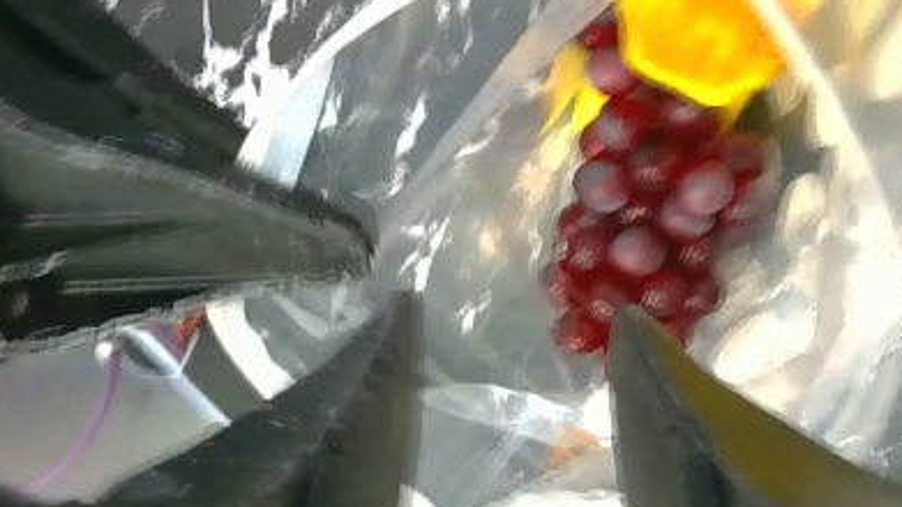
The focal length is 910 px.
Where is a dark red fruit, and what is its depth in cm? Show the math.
Position in the image: (635, 252)
Edge pixels: (618, 232), (657, 271)
Size in pixels = √((657 - 618)² + (271 - 232)²) = 55 px
Real size ≈ 2.1 cm
Depth = focal length · real size / size in pixels = 910 · 2.1 / 55 = 34.7 cm
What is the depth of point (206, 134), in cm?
18.6
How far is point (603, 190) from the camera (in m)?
0.34
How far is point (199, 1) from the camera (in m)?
0.51
